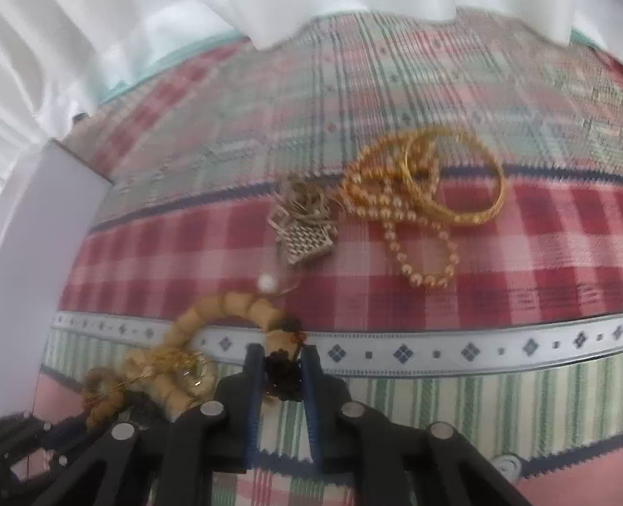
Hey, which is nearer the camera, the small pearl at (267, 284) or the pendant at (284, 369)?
Of the small pearl at (267, 284) and the pendant at (284, 369), the one in front from the camera's view is the pendant.

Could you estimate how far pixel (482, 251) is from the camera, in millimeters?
The camera sees pixel (482, 251) at a depth of 135 millimeters.

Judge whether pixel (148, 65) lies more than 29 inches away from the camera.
No

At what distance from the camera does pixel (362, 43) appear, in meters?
Along the camera's viewing axis, pixel (362, 43) is 0.233 meters out.

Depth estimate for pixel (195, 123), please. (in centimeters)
Pixel (195, 123) has a depth from the camera of 25.8 centimeters.

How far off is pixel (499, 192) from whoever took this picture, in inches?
Pixel (499, 192) appears at a camera distance of 5.6 inches.

